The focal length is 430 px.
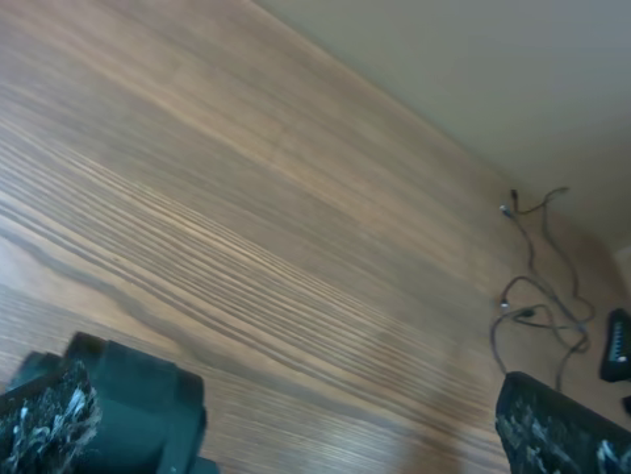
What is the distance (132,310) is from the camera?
36.5 centimetres

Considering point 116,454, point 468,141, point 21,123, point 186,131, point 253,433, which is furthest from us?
point 468,141

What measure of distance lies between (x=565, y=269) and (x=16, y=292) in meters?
0.964

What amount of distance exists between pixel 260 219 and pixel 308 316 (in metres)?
0.127

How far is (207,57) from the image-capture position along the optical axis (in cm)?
60.4

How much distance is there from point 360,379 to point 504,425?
386 millimetres

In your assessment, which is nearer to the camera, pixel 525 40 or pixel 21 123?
pixel 21 123

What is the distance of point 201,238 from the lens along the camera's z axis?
1.451 ft

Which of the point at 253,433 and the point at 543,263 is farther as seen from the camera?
the point at 543,263

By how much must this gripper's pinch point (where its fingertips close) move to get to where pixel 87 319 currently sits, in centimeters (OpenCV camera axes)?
(-18.3, 3.3, 24.6)

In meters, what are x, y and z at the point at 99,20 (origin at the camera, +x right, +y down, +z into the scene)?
(-0.272, -0.272, 0.522)

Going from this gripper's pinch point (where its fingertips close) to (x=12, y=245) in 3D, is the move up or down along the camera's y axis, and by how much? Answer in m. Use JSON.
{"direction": "up", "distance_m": 0.027}

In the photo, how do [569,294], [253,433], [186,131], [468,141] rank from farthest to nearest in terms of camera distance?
[468,141], [569,294], [186,131], [253,433]

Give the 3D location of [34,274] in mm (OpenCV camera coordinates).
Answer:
(-227, 30, 335)

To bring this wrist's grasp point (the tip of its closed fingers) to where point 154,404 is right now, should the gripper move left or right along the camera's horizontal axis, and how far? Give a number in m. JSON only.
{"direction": "left", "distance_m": 0.067}

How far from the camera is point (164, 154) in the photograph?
47.0 cm

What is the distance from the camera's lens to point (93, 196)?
398 millimetres

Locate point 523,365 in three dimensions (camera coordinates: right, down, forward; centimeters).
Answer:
(31.3, 19.3, 64.8)

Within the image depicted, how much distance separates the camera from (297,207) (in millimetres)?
549

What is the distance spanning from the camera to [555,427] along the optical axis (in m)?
0.077

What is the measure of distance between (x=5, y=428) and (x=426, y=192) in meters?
0.733

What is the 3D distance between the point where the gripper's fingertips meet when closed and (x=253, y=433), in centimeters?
31.1

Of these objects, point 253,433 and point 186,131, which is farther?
point 186,131

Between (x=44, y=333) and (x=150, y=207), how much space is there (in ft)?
0.514

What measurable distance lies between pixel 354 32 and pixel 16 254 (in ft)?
2.235

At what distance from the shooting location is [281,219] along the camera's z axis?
0.521 m

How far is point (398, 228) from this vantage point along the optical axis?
64.8cm
